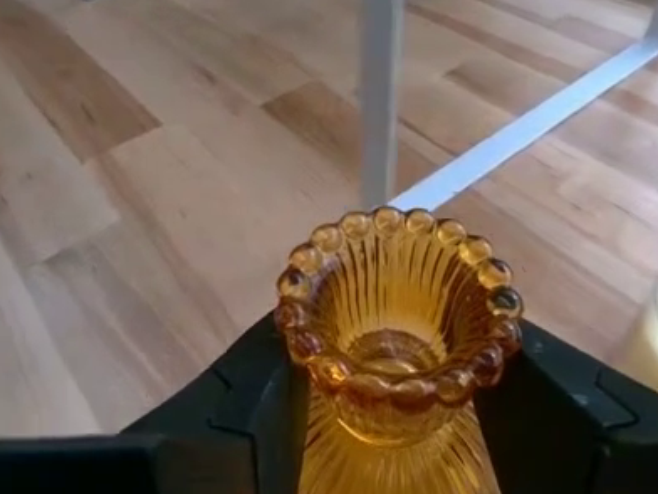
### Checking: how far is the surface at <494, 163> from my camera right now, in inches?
Roughly 10 in.

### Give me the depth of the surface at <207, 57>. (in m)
That's 0.32 m.

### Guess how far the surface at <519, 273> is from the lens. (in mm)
Maybe 209 mm.

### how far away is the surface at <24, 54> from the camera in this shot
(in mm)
Approximately 334 mm.

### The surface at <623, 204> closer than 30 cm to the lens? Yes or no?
Yes.

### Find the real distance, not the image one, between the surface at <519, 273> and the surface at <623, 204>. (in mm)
Approximately 64 mm.

